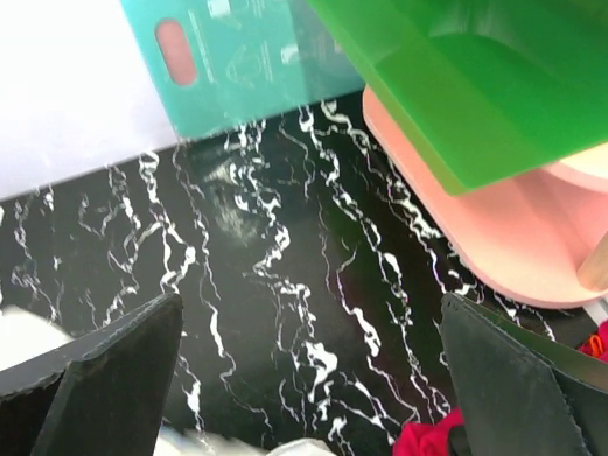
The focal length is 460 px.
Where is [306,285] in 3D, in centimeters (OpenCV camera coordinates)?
(0.3, 6.1, 48.3)

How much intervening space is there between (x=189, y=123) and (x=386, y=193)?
27.2 cm

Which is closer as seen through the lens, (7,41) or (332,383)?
(332,383)

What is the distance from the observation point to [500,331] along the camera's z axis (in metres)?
0.106

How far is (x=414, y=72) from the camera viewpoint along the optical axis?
0.359 metres

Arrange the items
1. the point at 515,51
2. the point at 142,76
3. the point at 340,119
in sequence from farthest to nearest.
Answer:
the point at 340,119 → the point at 142,76 → the point at 515,51

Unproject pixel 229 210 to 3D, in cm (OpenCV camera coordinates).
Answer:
(-8.9, -2.1, 55.2)

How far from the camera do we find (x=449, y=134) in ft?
1.042

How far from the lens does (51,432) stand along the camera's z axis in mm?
77

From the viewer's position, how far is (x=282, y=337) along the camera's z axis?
0.452 metres

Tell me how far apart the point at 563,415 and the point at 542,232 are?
0.432 metres

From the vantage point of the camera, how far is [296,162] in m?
0.587

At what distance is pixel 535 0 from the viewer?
39.6cm

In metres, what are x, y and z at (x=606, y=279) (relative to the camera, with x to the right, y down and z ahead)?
(0.274, 0.046, 0.403)

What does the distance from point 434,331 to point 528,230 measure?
14.3 centimetres

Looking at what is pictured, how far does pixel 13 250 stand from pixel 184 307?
240mm

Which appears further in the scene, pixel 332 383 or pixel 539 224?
pixel 539 224

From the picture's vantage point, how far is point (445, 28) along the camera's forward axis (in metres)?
0.389

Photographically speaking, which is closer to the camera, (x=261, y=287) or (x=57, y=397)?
(x=57, y=397)

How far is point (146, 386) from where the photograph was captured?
0.390 feet

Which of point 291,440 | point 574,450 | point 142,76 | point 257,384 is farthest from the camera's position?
point 142,76

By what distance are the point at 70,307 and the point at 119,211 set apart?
0.131 m

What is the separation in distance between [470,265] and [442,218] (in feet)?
0.193
